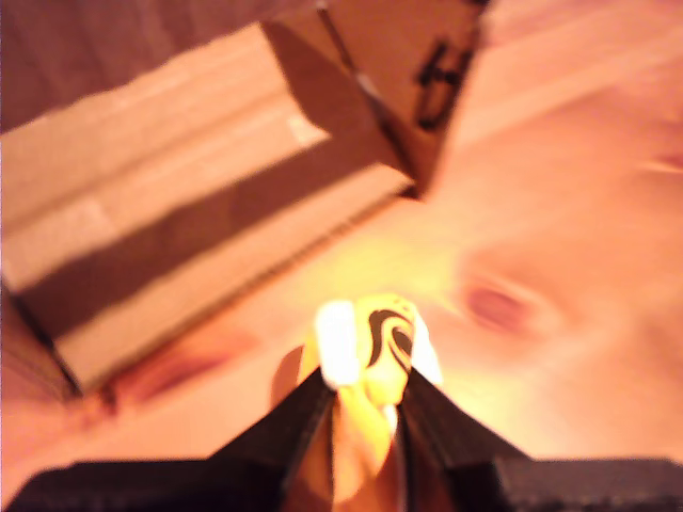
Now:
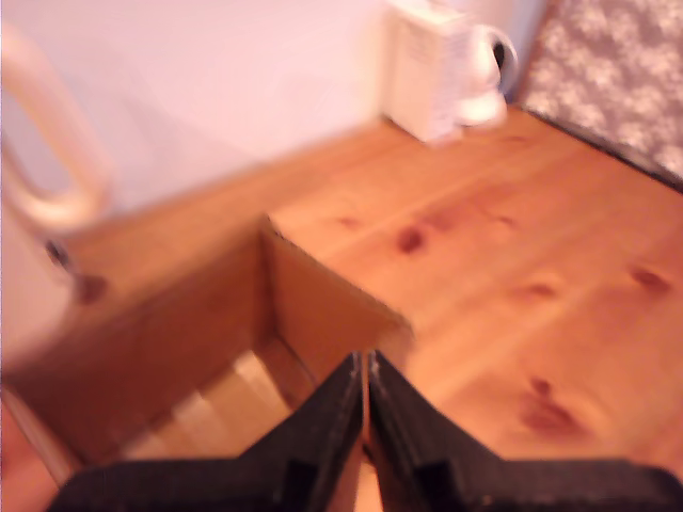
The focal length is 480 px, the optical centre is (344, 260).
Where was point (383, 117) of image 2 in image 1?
out of view
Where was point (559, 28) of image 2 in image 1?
out of view
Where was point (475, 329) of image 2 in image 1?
[536, 47]
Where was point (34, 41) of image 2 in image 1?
out of view
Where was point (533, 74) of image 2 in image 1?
out of view
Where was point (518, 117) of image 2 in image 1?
out of view
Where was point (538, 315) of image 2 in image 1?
[627, 47]
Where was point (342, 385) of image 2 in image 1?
on the gripper
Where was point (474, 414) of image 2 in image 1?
[517, 144]
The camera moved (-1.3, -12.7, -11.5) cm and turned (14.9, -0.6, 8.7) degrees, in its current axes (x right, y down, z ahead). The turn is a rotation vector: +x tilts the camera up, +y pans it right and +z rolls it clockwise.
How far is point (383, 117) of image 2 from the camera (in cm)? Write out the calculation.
Match in image 1: out of view, so can't triangulate
Estimated depth ≈ 67.4 cm
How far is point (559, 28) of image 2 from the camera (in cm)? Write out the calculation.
Match in image 1: out of view, so can't triangulate
Estimated depth ≈ 61.8 cm
